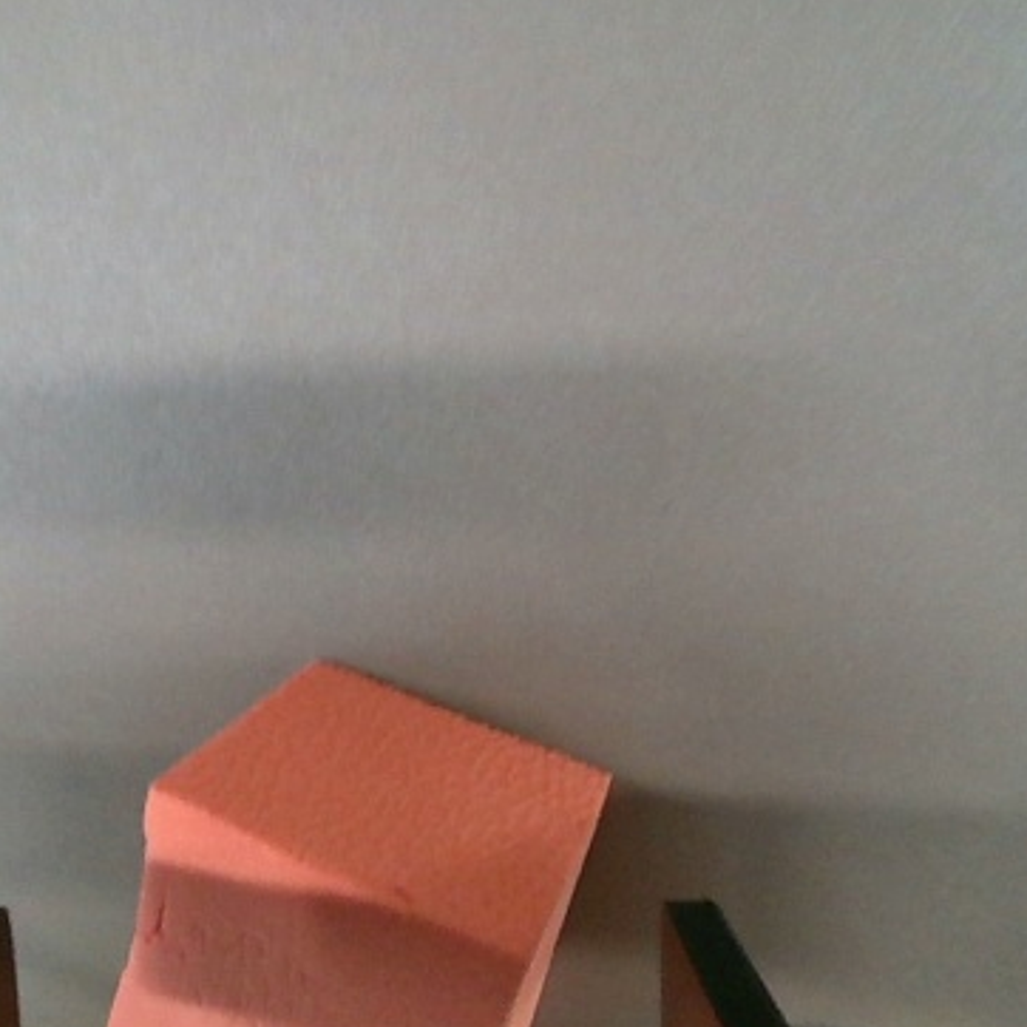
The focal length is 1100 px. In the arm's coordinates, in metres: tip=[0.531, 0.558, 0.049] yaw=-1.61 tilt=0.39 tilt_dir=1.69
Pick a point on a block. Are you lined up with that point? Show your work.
Block: pixel (364, 858)
Spot straight below the gripper: (340, 923)
Error right in the picture ~ 0.005 m
Error up in the picture ~ 0.013 m
Picture right, in the arm's axes = (cos(yaw), sin(yaw)) = (cos(-1.61), sin(-1.61)) = (-0.039, -0.999)
Picture up, in the arm's axes = (-sin(yaw), cos(yaw)) = (0.999, -0.039)
Move = error right * picture right + error up * picture up = 0.005 * (-0.039, -0.999) + 0.013 * (0.999, -0.039) = (0.013, -0.006) m
Target = tip + move = (0.531, 0.558) + (0.013, -0.006) = (0.544, 0.552) m
Length of the move = sqrt(0.013**2 + (-0.006)**2) = 0.014 m
Lined up (within 0.02 m)? 0.014 < 0.02, so yes
